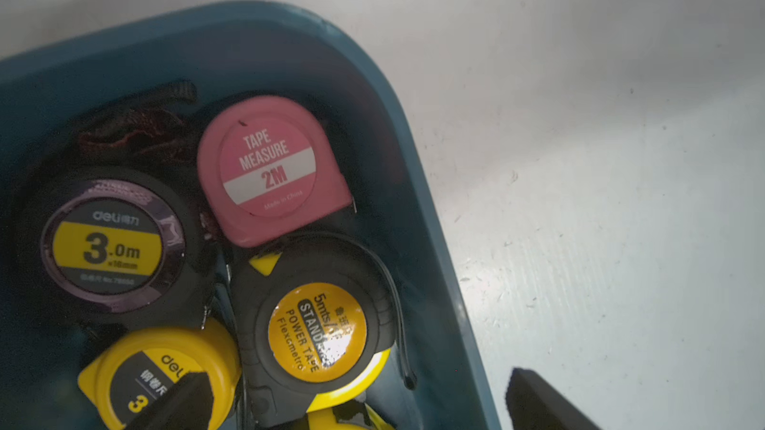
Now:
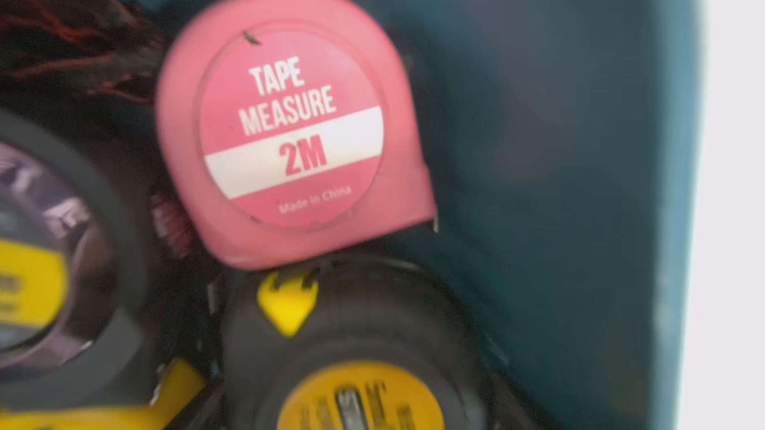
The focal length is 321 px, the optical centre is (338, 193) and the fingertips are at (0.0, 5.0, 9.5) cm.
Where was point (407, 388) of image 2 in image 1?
[338, 295]
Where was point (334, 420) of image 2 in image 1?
[299, 322]
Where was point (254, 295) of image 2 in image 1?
[249, 261]
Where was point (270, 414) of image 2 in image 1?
[263, 324]
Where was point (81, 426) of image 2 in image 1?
[160, 348]
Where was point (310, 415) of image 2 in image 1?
[285, 321]
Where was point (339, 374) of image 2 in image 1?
[299, 294]
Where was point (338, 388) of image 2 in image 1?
[299, 302]
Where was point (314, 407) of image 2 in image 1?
[287, 316]
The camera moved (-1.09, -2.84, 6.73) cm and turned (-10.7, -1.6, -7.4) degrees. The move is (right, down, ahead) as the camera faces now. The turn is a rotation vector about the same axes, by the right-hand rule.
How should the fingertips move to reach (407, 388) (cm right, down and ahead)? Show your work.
In image 1: (338, 295)
Lens distortion: small
Without the rotation = (338, 295) rotated by (10.7, 1.6, 7.4) degrees = (338, 232)
Parallax in y = 232 - 388 = -156 px
Pixels from centre = 232 - 193 = 39 px
Depth = (focal length × move down - pixels from centre × move ahead) / parallax = (321 × (-2.84) - 39 × 6.73) / (-156) = (-911.64 - 262.47) / (-156) = -1174.11 / (-156) = 7.5 cm
Right of the camera ≈ 1.6 cm
Down from the camera ≈ 4.2 cm
Offset = (right, down, depth) - fingertips = (1.6, 4.2, 7.5) - (0.0, 5.0, 9.5) = (1.6, -0.8, -2.0) cm
Between the fingers? maybe
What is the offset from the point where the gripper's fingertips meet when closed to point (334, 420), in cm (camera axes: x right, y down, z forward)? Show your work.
In image 1: (299, 322)
Lens distortion: small
Without the rotation = (299, 322) rotated by (10.7, 1.6, 7.4) degrees = (298, 251)
Parallax in y = 251 - 420 = -169 px
Pixels from centre = 251 - 193 = 58 px
Depth = (focal length × move down - pixels from centre × move ahead) / parallax = (321 × (-2.84) - 58 × 6.73) / (-169) = (-911.64 - 390.34) / (-169) = -1301.98 / (-169) = 7.7 cm
Right of the camera ≈ -0.1 cm
Down from the camera ≈ 5.1 cm
Offset = (right, down, depth) - fingertips = (-0.1, 5.1, 7.7) - (0.0, 5.0, 9.5) = (-0.1, 0.1, -1.8) cm
Between the fingers? yes
